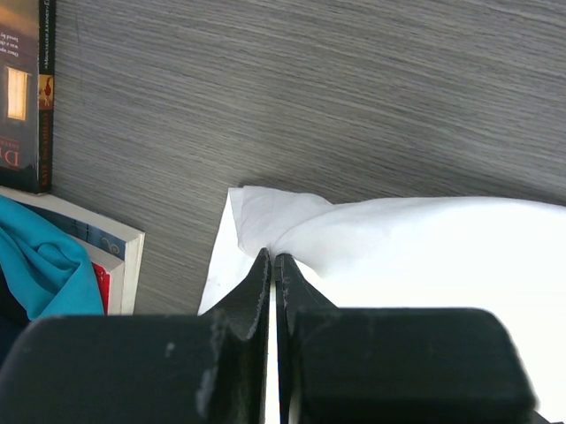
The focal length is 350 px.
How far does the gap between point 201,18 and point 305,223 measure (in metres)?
0.147

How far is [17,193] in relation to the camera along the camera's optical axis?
27.6 cm

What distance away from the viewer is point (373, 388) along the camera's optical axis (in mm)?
30

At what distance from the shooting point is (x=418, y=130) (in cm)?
20.8

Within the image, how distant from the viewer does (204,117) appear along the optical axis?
23.9 cm

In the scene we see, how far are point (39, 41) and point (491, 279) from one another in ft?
1.113

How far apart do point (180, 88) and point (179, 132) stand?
3.0cm

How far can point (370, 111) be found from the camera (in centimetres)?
21.2

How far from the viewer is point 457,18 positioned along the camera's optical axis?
0.187 meters

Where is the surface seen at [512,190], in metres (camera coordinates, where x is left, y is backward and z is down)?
(-0.136, -0.205, -0.014)

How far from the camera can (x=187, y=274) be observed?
0.282 meters

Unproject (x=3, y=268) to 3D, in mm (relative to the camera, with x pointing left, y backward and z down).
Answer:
(190, -232, 37)

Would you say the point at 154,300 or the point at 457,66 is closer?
the point at 457,66

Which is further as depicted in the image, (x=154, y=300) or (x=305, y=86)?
(x=154, y=300)

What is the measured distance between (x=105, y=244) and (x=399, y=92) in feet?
0.770

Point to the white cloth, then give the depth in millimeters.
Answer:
(424,256), 211 millimeters

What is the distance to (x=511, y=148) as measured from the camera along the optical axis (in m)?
0.199

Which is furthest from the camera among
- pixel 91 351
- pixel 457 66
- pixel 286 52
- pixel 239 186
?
pixel 239 186
